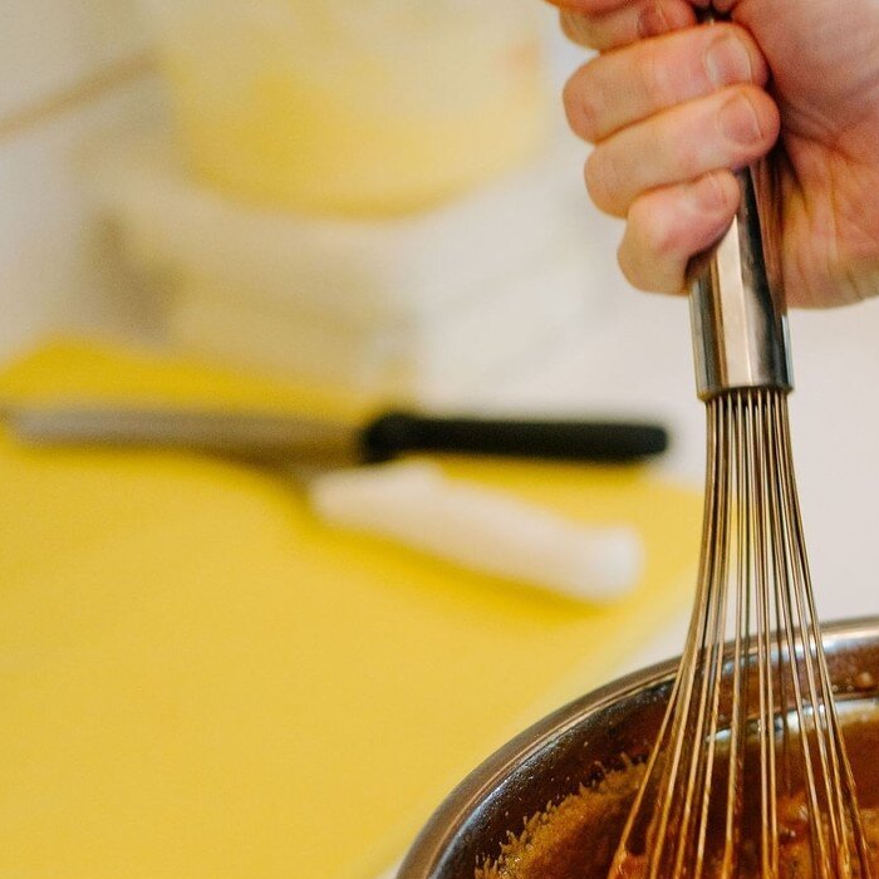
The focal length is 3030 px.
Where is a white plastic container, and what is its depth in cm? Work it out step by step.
Location: (362, 278)
Edges: (124, 251), (594, 300)
Size in the image = √((594 − 124)² + (300 − 251)²) = 473 px
Real size ≈ 15.7 cm
Distance from the camera = focal length × real size / size in the image = 3030 × 15.7 / 473 = 100.6 cm
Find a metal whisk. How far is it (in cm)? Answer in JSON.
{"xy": [738, 775], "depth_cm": 66.7}
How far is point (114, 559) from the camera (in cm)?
90.1
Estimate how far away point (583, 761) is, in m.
0.671
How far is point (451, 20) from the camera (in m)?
0.966
